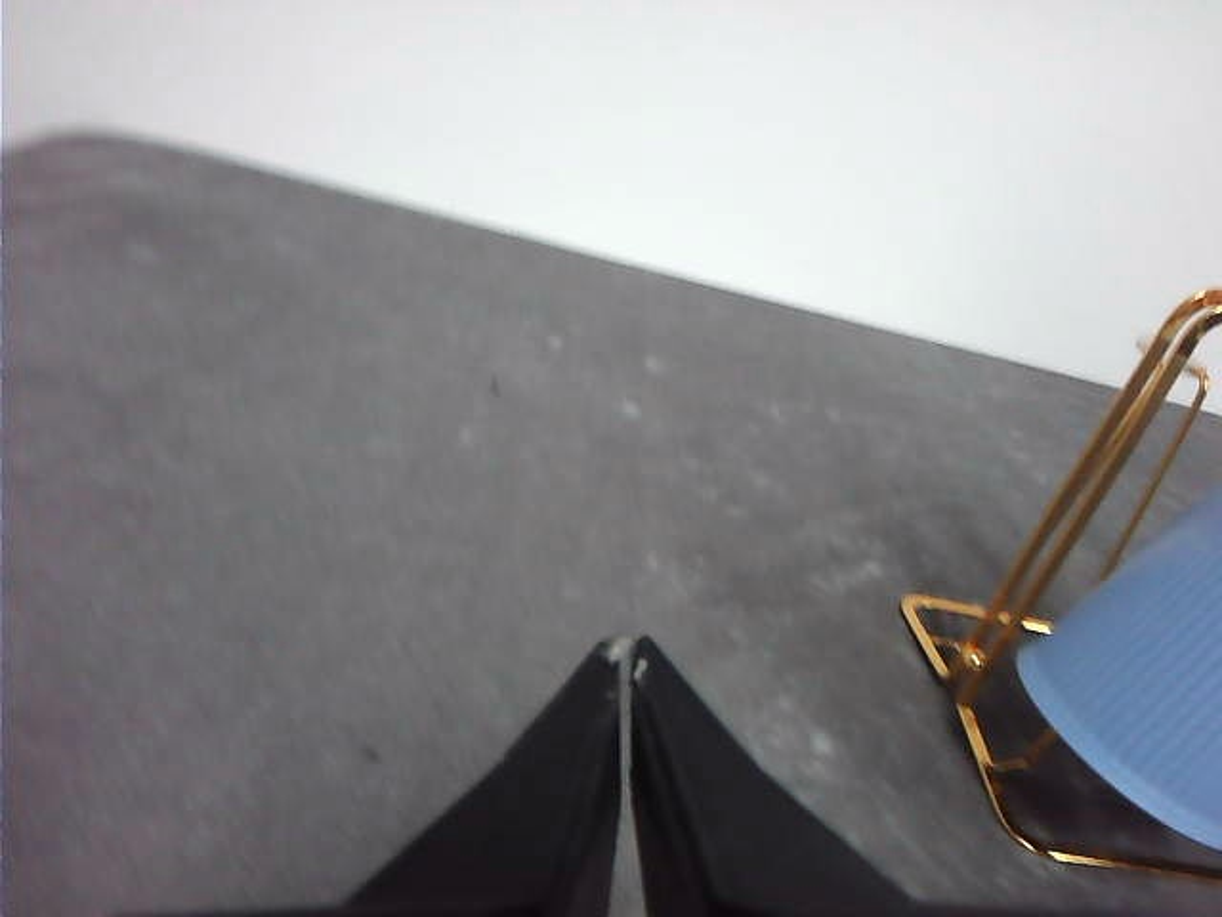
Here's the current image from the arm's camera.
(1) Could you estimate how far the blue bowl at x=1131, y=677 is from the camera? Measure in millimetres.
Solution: 258 mm.
